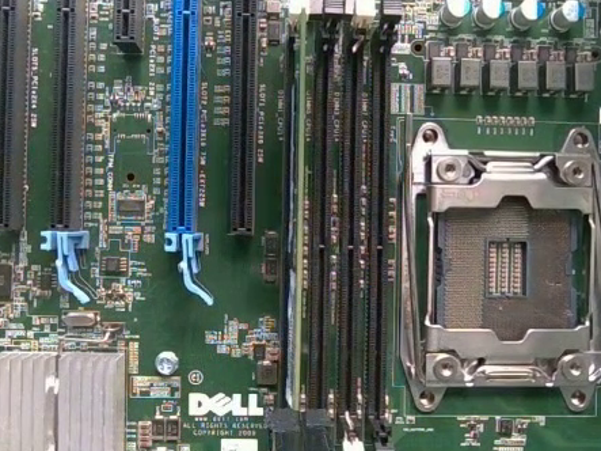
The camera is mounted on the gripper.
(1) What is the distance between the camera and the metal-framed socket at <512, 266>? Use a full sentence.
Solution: The depth at the metal-framed socket at <512, 266> is 7.8 inches.
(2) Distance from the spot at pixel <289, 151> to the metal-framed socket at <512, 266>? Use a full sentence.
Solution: The estimated distance from the spot at pixel <289, 151> to the metal-framed socket at <512, 266> is 3.6 inches.
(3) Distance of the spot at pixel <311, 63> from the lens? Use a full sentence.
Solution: Relative to the camera, the spot at pixel <311, 63> sits at a depth of 7.6 inches.
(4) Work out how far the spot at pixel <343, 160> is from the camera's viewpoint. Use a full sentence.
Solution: In camera coordinates, the spot at pixel <343, 160> has a depth of 7.6 inches.
